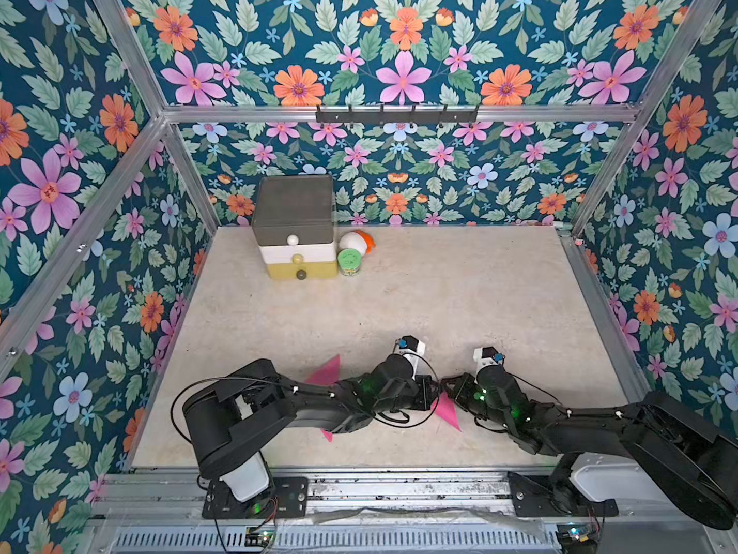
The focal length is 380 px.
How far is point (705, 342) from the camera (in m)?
0.794
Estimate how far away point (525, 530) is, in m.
0.705
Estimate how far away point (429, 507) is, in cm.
74.0
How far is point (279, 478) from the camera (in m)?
0.770
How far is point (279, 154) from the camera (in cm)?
105.9
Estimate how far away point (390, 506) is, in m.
0.742
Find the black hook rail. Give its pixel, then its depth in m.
(351, 117), 0.931 m
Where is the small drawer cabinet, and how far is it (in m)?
(294, 231), 0.956 m
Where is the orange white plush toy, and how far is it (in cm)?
(354, 239), 111.9 cm
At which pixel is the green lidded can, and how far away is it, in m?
(350, 261), 1.070 m
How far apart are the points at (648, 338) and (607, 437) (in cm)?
57.4
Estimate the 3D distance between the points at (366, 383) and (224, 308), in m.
0.541
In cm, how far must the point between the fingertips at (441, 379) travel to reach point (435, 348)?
9.1
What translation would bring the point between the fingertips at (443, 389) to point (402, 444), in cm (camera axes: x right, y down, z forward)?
-9.1, 11.3, -1.4
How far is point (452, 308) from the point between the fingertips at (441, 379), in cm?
22.1
